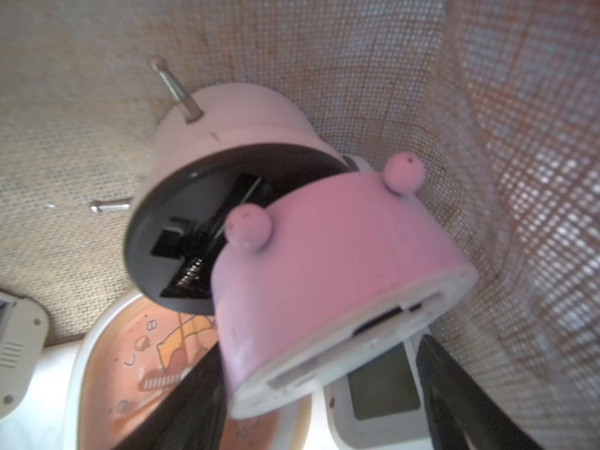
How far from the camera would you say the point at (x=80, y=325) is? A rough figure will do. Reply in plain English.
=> The distance from the camera to the point at (x=80, y=325) is 6 inches.
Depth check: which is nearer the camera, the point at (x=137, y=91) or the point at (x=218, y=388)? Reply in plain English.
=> When the point at (x=137, y=91) and the point at (x=218, y=388) are compared by distance to the camera, the closer is the point at (x=218, y=388).
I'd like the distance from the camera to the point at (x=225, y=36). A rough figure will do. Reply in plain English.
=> The depth at the point at (x=225, y=36) is 4 inches.
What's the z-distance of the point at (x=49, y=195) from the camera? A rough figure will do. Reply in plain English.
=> The depth of the point at (x=49, y=195) is 5 inches.
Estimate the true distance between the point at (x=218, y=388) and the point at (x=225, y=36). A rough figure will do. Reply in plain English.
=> The real-world distance between the point at (x=218, y=388) and the point at (x=225, y=36) is approximately 5 inches.
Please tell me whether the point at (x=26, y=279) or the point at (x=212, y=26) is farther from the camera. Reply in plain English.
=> Comparing the point at (x=26, y=279) with the point at (x=212, y=26), the object at greater depth is the point at (x=26, y=279).
